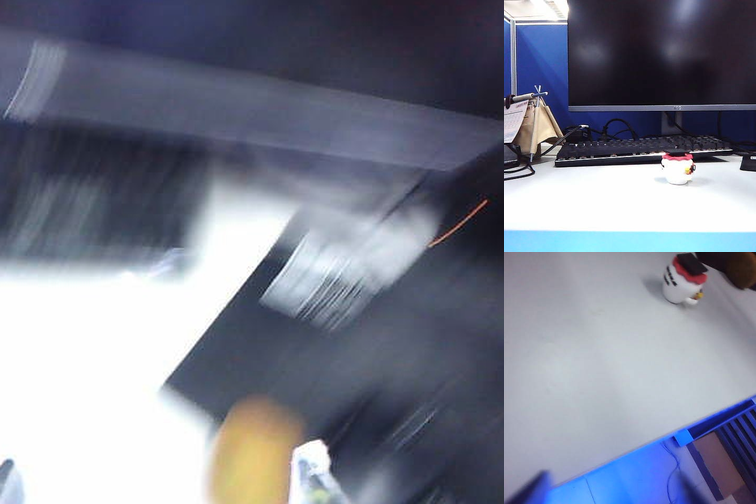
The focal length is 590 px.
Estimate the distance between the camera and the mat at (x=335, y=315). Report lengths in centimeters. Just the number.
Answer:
46.3
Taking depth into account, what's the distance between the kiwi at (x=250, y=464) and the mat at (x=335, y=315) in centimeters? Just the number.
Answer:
16.9
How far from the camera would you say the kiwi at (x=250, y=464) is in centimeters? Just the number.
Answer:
32.1
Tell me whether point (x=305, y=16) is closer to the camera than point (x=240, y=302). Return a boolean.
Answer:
true
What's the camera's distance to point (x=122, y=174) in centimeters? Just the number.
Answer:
48.2
